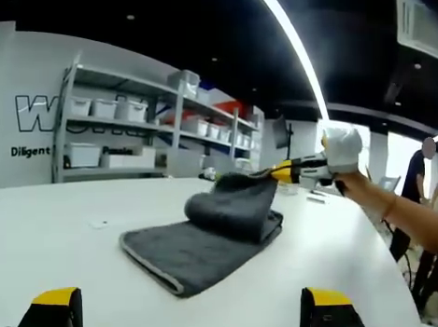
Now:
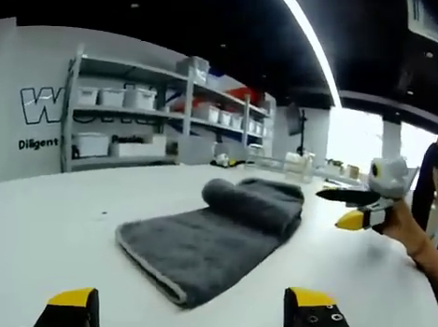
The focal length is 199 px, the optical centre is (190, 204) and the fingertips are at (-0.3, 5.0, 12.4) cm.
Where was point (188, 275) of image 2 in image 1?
[184, 272]
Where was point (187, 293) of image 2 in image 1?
[184, 286]
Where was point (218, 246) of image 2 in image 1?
[208, 250]
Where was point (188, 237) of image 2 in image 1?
[182, 243]
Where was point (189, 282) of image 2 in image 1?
[185, 277]
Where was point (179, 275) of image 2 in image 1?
[177, 272]
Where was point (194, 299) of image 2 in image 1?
[190, 290]
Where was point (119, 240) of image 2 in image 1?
[122, 246]
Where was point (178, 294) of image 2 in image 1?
[177, 287]
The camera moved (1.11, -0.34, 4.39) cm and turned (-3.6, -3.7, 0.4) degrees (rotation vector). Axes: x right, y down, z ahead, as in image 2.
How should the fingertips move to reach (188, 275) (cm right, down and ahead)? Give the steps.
Same point in image 1: (184, 272)
Lens distortion: small
With the camera's turn undone = (184, 272) rotated by (3.6, 3.7, -0.4) degrees = (197, 258)
Shift in y = 258 − 275 = -17 px
Pixels from centre = 258 − 204 = 54 px
Depth = (focal length × move down − pixels from centre × move ahead) ÷ shift = (199 × (-0.34) − 54 × 4.39) ÷ (-17) = (-67.66 − 237.06) ÷ (-17) = -304.72 ÷ (-17) = 17.9 cm
Right of the camera ≈ -0.2 cm
Down from the camera ≈ 6.7 cm
From the fingertips = (right, down, depth) − fingertips = (-0.2, 6.7, 17.9) − (-0.3, 5.0, 12.4) = (0.1, 1.7, 5.5) cm
If I closed now, would that point be between the fingertips? no
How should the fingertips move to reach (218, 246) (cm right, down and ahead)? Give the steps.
Same point in image 1: (208, 250)
Lens distortion: small
With the camera's turn undone = (208, 250) rotated by (3.6, 3.7, -0.4) degrees = (221, 237)
Shift in y = 237 − 246 = -9 px, too small to triangulate
Depth by eye ≈ 25.0 cm
Right of the camera = (x − centre x) × depth ÷ focal length = (218 − 190) × 25.0 ÷ 199 = 3.5 cm
Down from the camera = (y − centre y) × depth ÷ focal length = (246 − 204) × 25.0 ÷ 199 = 5.3 cm
From the fingertips = (right, down, depth) − fingertips = (3.5, 5.3, 25.0) − (-0.3, 5.0, 12.4) = (3.8, 0.3, 12.6) cm
If I closed now, would that point be between the fingertips? no
